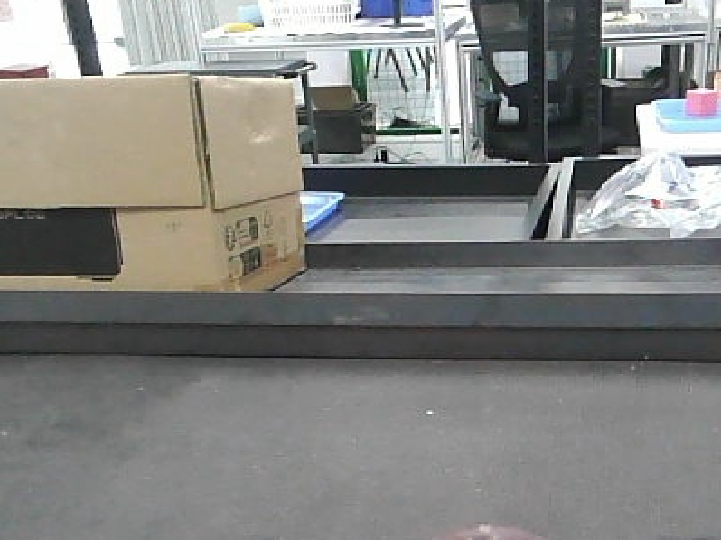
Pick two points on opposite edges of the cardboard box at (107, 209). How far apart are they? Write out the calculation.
True span ≈ 21.3 cm
Endpoints: (107, 80), (107, 288)
Span in the image = 288 − 80 = 208 px
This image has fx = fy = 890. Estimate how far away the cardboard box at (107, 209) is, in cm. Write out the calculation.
Depth = focal length × true span / span in the image = 890 × 21.3 / 208 = 91.1 cm
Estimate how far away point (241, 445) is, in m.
0.792
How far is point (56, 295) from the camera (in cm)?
94.4
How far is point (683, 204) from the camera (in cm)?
142.0
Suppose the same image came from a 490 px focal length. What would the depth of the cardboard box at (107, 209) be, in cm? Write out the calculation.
Depth = focal length × true span / span in the image = 490 × 21.3 / 208 = 50.2 cm
